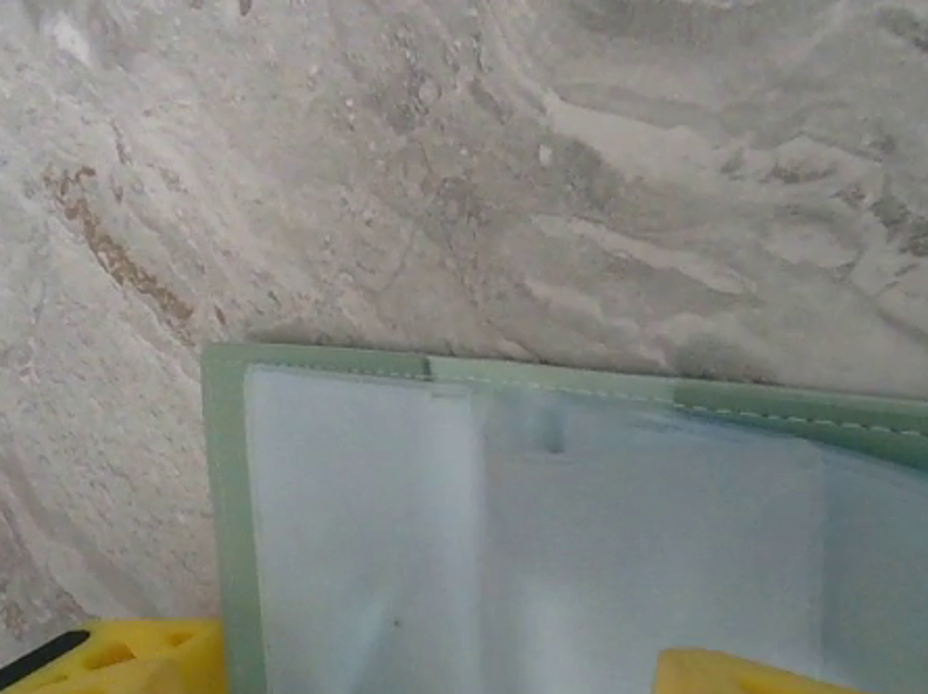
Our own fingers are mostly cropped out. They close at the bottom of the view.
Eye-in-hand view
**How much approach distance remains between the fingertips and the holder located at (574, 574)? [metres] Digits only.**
0.025

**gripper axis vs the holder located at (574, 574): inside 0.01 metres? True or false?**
false

